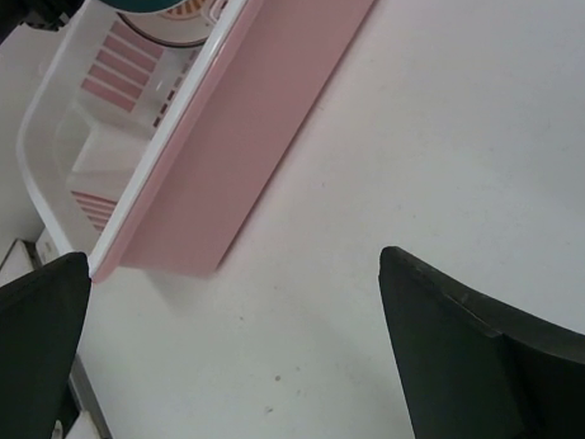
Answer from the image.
Input: How much distance separates the camera from the surface at (532, 371)? (Unit: metres)
Output: 0.071 m
Input: How do the surface at (305, 349) and the surface at (199, 36) compare, which is closer to the camera?
Output: the surface at (305, 349)
Input: Please tell me the depth of the surface at (391, 9) as seen from the camera. (Unit: metres)
Output: 0.464 m
Input: Tell me how far into the scene the surface at (538, 426) sits, measured from the camera. (Unit: metres)
Output: 0.071 m
Input: Is the surface at (571, 226) at a shallower depth than the surface at (28, 204)?
Output: yes
Input: Can you estimate how far the surface at (199, 36) is from the surface at (391, 9)? (Unit: metres)
Output: 0.227 m
